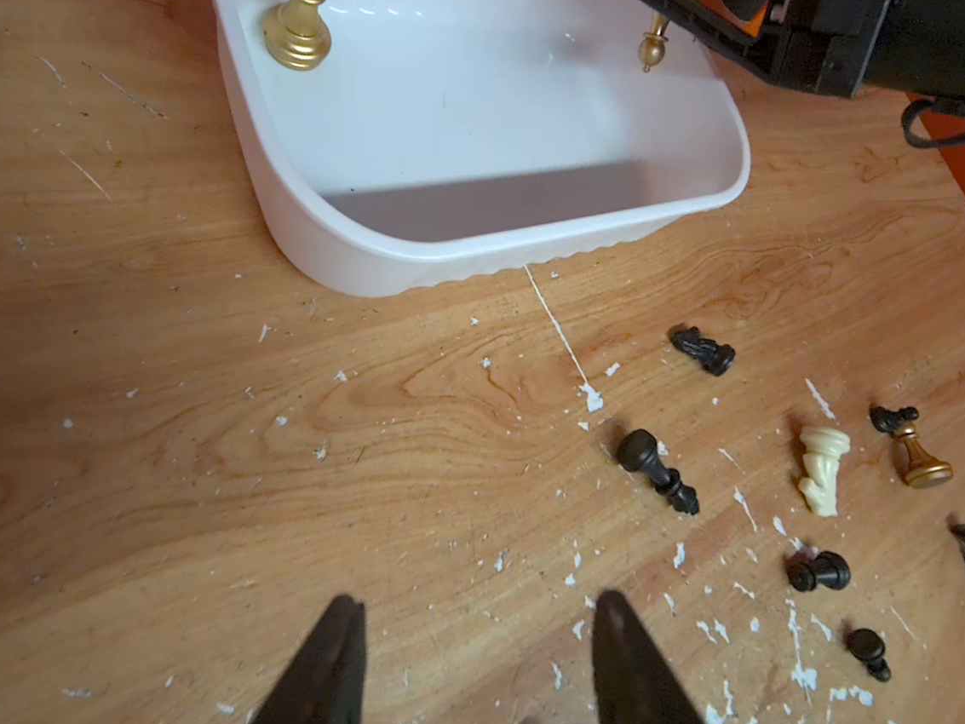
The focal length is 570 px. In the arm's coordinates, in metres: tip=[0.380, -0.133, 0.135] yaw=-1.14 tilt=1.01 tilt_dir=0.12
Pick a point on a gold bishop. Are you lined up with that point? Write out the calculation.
Gold bishop: at (301, 4)
Spot straight below the gripper: (321, 613)
Gap right in the image ≈ -0.042 m
Gap up in the image ≈ 0.210 m
Image right, in the arm's axes = (cos(yaw), sin(yaw)) = (cos(-1.14), sin(-1.14)) = (0.418, -0.909)
Image up, in the arm's axes = (-sin(yaw), cos(yaw)) = (0.909, 0.418)
Move = gap right × image right + gap up × image up = -0.042 × (0.418, -0.909) + 0.210 × (0.909, 0.418) = (0.173, 0.126) m
Target = tip + move = (0.380, -0.133) + (0.173, 0.126) = (0.553, -0.007) m
Length of the move = √(0.173² + 0.126²) = 0.214 m
Lined up (within 0.02 m)? 0.214 ≥ 0.02, so no
